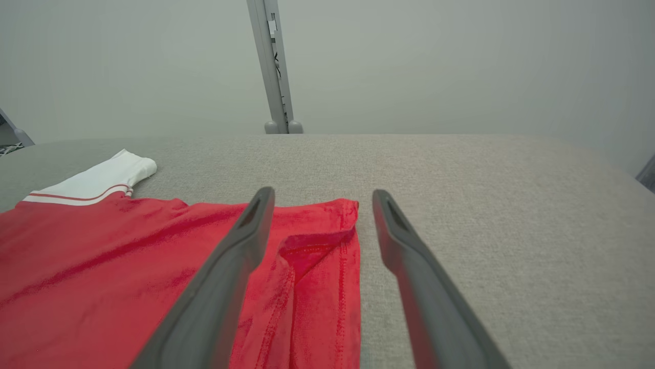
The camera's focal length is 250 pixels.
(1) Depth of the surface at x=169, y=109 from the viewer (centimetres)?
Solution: 72.6 centimetres
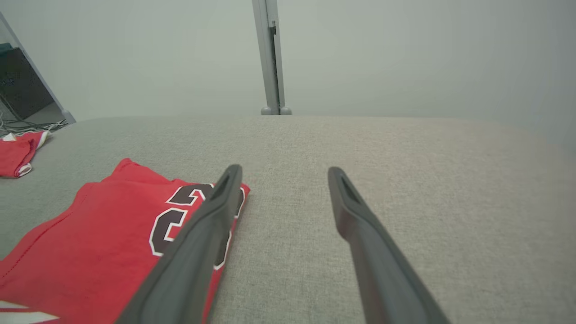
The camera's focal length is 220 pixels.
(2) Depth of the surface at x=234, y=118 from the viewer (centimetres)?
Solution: 46.3 centimetres
